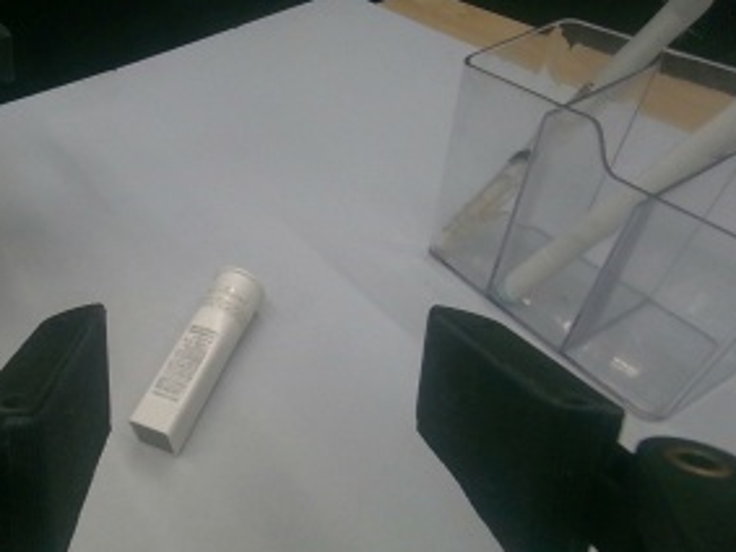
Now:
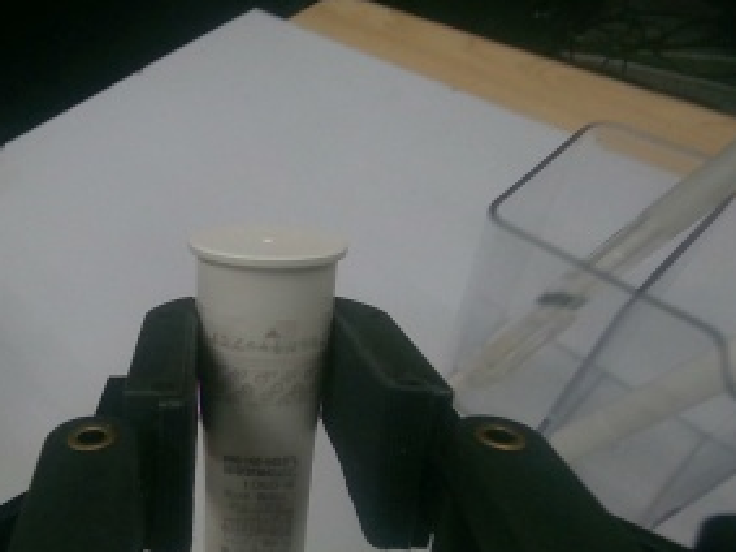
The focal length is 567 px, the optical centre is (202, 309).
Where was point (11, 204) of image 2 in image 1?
[117, 110]
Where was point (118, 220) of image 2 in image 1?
[201, 128]
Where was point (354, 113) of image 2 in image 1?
[416, 72]
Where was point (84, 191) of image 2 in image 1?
[177, 106]
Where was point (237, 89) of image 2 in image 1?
[319, 47]
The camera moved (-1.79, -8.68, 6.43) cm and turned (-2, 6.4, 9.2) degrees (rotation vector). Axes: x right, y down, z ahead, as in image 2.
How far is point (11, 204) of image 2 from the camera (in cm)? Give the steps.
Match in image 1: (117, 110)
Lens distortion: small
Corrected for the turn = (117, 110) rotated by (2, -6.4, -9.2) degrees = (16, 104)
Shift in y = 104 - 204 = -100 px
Pixels from centre = 104 - 309 = -205 px
Depth = (focal length × move down - pixels from centre × move ahead) / shift = (567 × (-8.68) - (-205) × 6.43) / (-100) = (-4921.56 - (-1318.15)) / (-100) = -3603.41 / (-100) = 36.0 cm
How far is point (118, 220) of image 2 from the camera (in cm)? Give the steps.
Match in image 1: (201, 128)
Lens distortion: small
Corrected for the turn = (201, 128) rotated by (2, -6.4, -9.2) degrees = (106, 112)
Shift in y = 112 - 220 = -108 px
Pixels from centre = 112 - 309 = -197 px
Depth = (focal length × move down - pixels from centre × move ahead) / shift = (567 × (-8.68) - (-197) × 6.43) / (-108) = (-4921.56 - (-1266.71)) / (-108) = -3654.85 / (-108) = 33.8 cm
